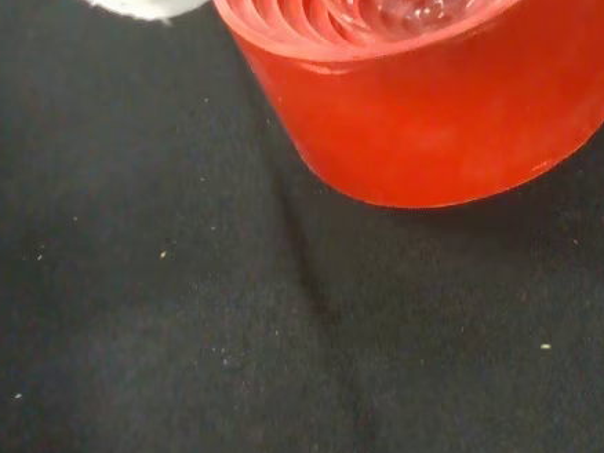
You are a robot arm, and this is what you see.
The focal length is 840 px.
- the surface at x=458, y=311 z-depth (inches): 7.2
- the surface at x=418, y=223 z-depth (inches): 7.9
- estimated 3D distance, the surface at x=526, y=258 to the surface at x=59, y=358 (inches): 4.7
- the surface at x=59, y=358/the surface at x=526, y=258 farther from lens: surface at x=59, y=358
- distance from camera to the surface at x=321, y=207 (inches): 8.5
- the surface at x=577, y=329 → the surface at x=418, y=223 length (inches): 1.9
